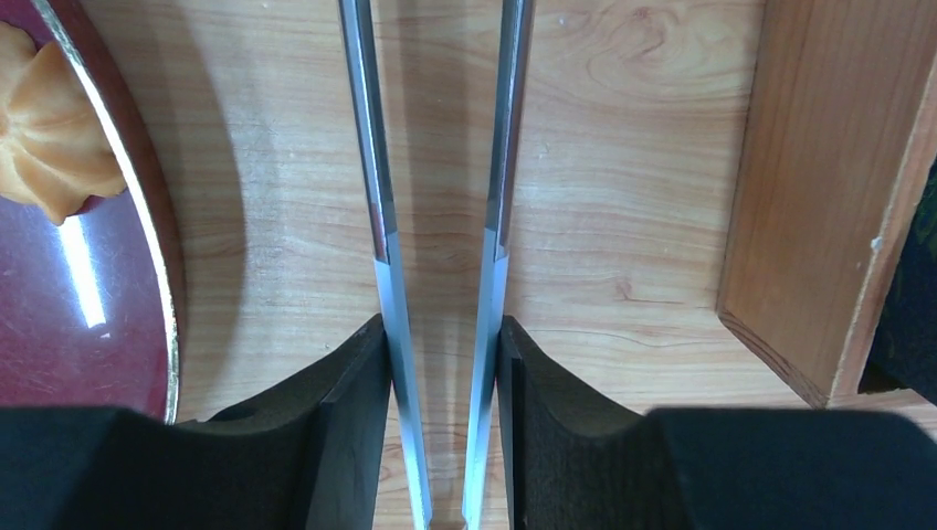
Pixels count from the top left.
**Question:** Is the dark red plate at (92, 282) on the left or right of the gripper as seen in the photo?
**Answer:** Left.

